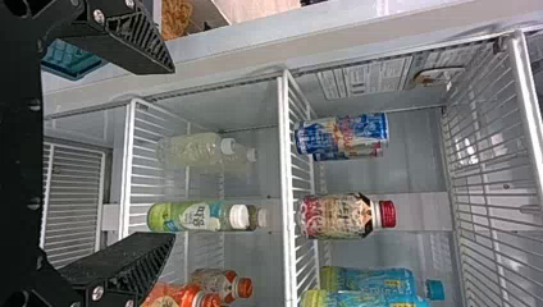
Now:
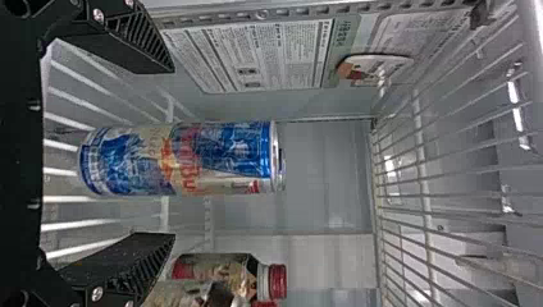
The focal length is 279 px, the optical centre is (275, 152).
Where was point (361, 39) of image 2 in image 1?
[430, 61]
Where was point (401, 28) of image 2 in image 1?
[454, 54]
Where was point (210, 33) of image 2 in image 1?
[344, 70]
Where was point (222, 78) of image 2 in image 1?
[341, 90]
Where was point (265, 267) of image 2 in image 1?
[376, 202]
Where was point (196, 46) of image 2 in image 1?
[334, 76]
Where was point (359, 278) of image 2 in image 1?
[438, 223]
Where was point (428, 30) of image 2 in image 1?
[472, 52]
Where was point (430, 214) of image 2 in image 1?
[483, 162]
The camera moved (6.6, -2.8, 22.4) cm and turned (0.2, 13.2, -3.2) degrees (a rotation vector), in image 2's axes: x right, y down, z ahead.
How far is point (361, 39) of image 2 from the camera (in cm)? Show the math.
Match in image 1: (430, 61)
Lens distortion: small
With the camera's turn undone = (430, 61) rotated by (-0.2, -13.2, 3.2) degrees = (358, 77)
Disparity in y = 77 - 39 = 38 px
Pixels from centre = 77 - 152 = -75 px
Depth = (focal length * move down - pixels from centre * move ahead) / disparity = (279 * (-2.8) - (-75) * 22.4) / 38 = (-781.2 - (-1680)) / 38 = 898.8 / 38 = 23.7 cm
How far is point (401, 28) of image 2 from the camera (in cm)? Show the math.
Match in image 1: (454, 54)
Lens distortion: small
With the camera's turn undone = (454, 54) rotated by (-0.2, -13.2, 3.2) degrees = (378, 73)
Disparity in y = 73 - 28 = 45 px
Pixels from centre = 73 - 152 = -79 px
Depth = (focal length * move down - pixels from centre * move ahead) / disparity = (279 * (-2.8) - (-79) * 22.4) / 45 = (-781.2 - (-1769.6)) / 45 = 988.4 / 45 = 22.0 cm
